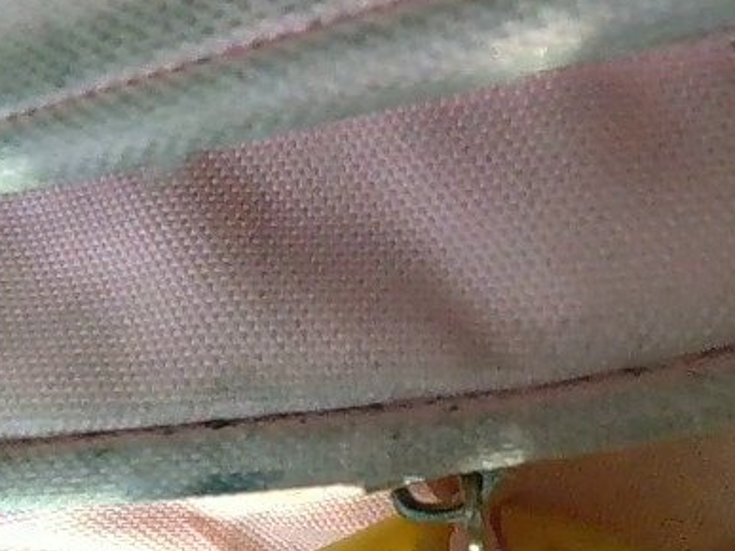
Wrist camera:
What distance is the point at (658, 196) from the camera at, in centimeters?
about 6.4 centimeters

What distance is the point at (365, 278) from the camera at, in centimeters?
about 7.2 centimeters

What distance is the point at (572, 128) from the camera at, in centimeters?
about 6.6 centimeters

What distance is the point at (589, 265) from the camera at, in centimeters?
about 6.6 centimeters

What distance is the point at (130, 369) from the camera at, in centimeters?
about 7.8 centimeters

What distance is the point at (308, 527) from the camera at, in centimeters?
about 9.5 centimeters

